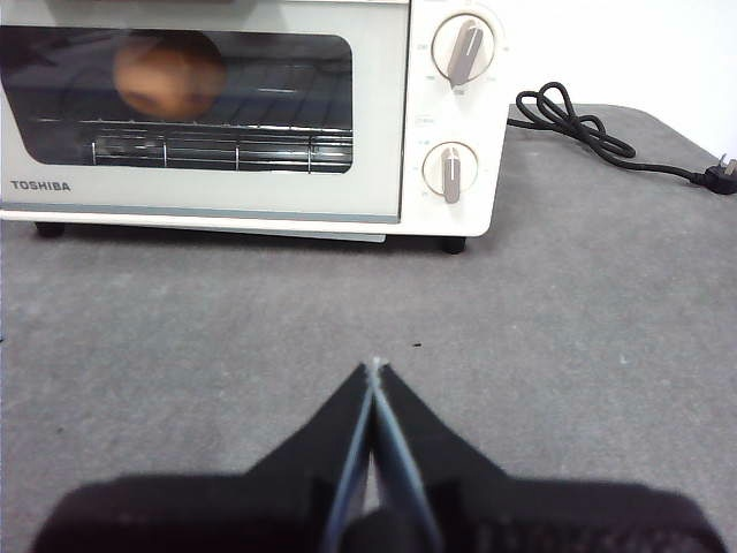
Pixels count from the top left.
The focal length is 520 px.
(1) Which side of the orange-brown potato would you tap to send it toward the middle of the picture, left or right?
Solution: left
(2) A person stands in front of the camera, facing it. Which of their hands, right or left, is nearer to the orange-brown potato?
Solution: right
